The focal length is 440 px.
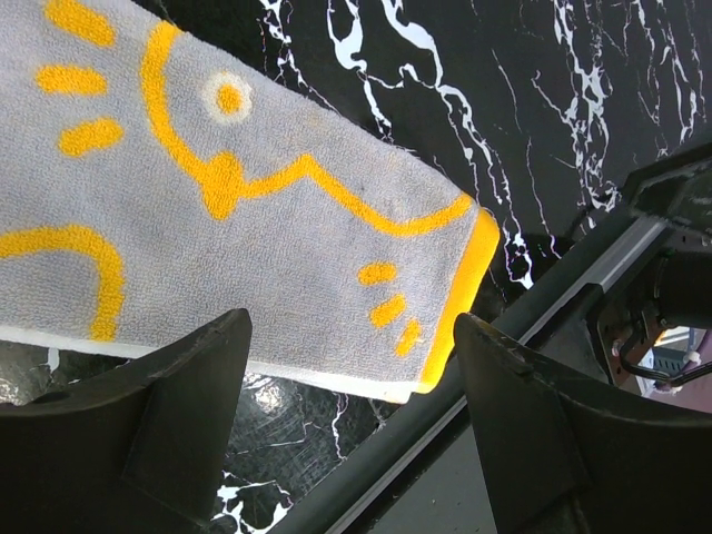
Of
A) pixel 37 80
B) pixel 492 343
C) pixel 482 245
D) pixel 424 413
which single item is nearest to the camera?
pixel 492 343

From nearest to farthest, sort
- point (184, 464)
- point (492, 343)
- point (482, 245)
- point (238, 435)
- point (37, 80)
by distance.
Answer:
point (184, 464)
point (492, 343)
point (37, 80)
point (238, 435)
point (482, 245)

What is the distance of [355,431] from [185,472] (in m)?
0.14

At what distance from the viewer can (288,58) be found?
7.78 inches

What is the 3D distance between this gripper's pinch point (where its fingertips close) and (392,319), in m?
0.07

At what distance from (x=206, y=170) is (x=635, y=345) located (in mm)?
351

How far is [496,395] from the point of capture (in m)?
0.11

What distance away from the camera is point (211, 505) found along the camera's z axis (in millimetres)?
115

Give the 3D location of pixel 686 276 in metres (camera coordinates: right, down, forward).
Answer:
(0.257, 0.004, 0.335)

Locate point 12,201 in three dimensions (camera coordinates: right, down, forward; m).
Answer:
(-0.114, -0.023, 0.142)

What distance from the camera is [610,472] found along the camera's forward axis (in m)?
0.06

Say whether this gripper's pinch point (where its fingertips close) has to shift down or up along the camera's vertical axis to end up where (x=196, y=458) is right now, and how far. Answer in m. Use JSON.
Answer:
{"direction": "down", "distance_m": 0.025}

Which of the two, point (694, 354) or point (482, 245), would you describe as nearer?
point (482, 245)

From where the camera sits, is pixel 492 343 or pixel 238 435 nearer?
pixel 492 343

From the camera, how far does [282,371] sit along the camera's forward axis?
0.638 ft

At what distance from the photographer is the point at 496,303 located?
0.28 m

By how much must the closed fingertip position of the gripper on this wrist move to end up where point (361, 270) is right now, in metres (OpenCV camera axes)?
(0.004, -0.019, 0.064)

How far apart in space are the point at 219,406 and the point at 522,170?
9.62 inches

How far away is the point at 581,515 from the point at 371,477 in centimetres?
19.0

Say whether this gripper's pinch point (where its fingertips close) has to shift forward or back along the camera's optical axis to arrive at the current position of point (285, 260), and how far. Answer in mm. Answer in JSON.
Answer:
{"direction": "forward", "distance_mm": 44}

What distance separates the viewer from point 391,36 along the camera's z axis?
22.6cm

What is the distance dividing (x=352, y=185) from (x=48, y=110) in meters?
0.12

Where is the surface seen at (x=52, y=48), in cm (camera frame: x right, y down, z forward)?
(-10.3, -7.5, 14.5)

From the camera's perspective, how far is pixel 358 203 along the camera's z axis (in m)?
0.21

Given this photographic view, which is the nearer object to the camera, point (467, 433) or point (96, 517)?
point (96, 517)

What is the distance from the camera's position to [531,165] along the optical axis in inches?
11.38

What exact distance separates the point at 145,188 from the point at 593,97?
31.9cm
